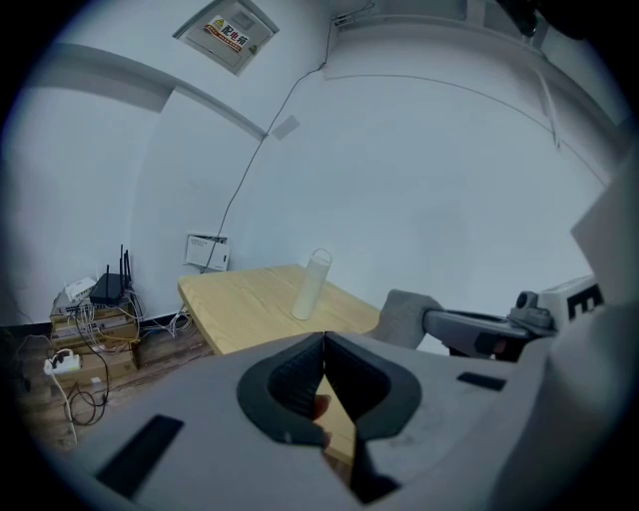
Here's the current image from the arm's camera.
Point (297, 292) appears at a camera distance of 0.546 meters.
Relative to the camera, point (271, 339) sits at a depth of 0.297 meters.
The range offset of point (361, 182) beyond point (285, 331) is 0.349 meters.
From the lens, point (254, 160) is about 0.895 meters away.
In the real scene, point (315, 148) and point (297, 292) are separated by 0.830 meters, point to point.
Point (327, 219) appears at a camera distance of 0.774 meters.
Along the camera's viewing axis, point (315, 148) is 0.795 meters out.
